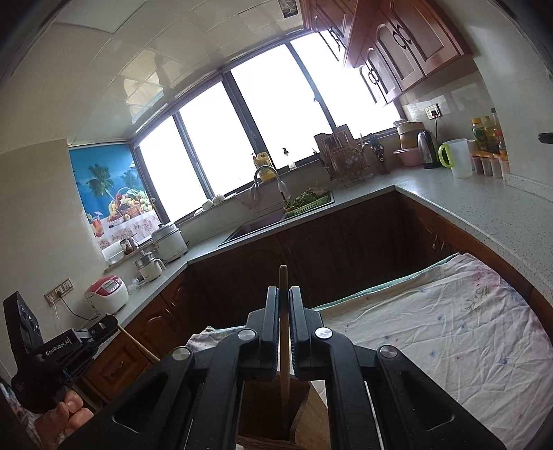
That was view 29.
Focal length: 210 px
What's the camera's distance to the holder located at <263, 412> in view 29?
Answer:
17.2cm
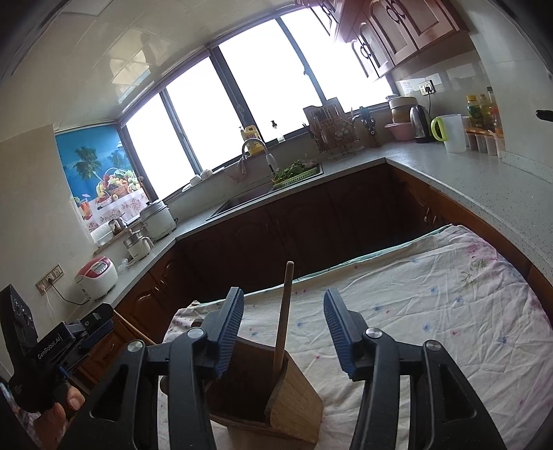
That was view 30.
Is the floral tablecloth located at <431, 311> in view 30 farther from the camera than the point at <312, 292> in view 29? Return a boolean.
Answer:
false
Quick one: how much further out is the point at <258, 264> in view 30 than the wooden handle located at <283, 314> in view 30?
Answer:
124.3cm
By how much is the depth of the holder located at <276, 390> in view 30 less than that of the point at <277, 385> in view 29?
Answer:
4.5cm
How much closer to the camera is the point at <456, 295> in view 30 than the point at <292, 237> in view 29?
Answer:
96.4cm
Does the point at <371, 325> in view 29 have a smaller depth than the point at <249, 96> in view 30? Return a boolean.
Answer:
true
